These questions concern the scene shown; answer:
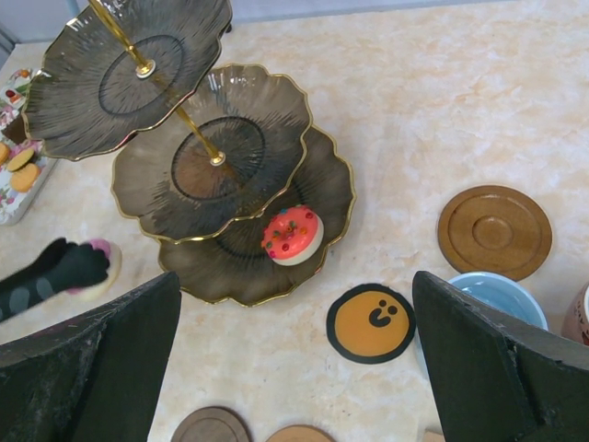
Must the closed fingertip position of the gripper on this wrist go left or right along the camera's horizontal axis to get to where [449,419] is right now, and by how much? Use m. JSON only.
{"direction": "right", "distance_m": 0.044}

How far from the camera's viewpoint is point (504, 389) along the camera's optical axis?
0.08 m

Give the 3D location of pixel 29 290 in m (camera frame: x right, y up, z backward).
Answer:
(-0.249, -0.066, -0.379)

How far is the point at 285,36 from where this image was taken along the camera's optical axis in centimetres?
63.5

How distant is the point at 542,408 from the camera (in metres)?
0.07

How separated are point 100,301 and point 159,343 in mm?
435

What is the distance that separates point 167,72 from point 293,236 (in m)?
0.20

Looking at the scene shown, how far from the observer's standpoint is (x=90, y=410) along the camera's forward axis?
8.6 centimetres

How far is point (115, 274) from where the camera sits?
50.4cm

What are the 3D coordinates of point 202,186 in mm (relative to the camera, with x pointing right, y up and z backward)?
(-88, 33, -385)

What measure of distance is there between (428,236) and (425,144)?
12.3 centimetres

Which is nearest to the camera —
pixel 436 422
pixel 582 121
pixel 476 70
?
pixel 436 422

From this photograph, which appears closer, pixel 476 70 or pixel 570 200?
pixel 570 200

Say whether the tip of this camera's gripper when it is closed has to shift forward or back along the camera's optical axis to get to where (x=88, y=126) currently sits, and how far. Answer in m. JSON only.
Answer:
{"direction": "forward", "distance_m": 0.135}

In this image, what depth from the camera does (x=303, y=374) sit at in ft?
1.32

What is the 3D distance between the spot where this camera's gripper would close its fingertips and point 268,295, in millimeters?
278

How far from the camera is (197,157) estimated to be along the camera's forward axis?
0.41 m

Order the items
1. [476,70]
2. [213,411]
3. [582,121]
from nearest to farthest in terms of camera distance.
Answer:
[213,411]
[582,121]
[476,70]

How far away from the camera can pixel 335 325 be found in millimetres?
415

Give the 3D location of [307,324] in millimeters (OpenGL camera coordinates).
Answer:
(14, -111, -424)

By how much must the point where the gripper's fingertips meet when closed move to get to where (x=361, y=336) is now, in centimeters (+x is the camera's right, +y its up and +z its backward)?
(6.7, -9.6, -25.4)

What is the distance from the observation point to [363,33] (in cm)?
59.5

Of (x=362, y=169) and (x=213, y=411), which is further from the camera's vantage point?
(x=362, y=169)

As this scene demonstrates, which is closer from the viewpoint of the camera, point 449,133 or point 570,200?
point 570,200

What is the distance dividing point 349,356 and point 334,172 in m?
0.20

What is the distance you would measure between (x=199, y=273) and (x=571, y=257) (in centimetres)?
39.2

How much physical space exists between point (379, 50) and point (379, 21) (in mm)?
61
